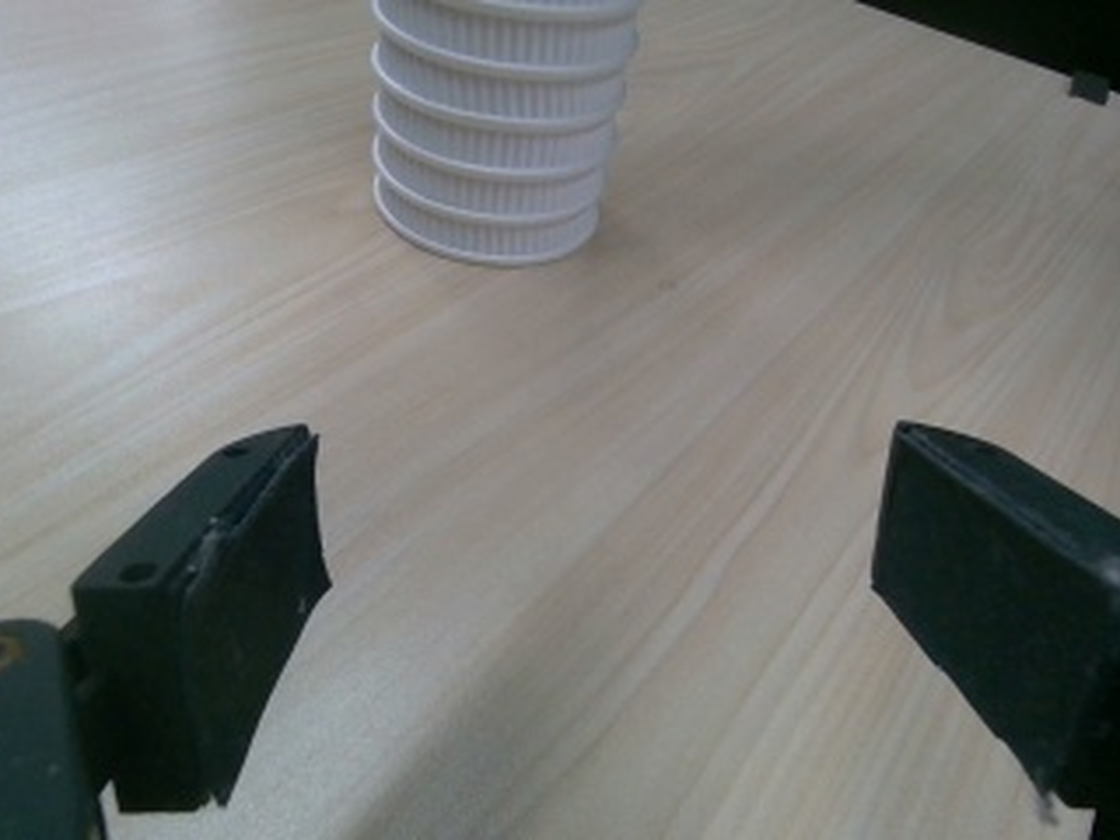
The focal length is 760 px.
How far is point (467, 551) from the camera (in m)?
0.169
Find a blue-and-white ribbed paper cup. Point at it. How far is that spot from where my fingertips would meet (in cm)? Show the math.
Where the fingertips would meet: pixel (590, 470), depth: about 11.4 cm
Blue-and-white ribbed paper cup: pixel (495, 68), depth: about 19.8 cm
Ahead = object depth - fingertip depth = 19.8 - 11.4 = 8.4 cm
Right of the fingertips: about -1.8 cm
Down from the fingertips: about -10.0 cm
Distance = sqrt(ahead^2 + right^2 + down^2) = sqrt(8.4^2 + (-1.8)^2 + (-10.0)^2) = 13.2 cm
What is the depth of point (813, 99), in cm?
37.9
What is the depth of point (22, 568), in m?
0.152
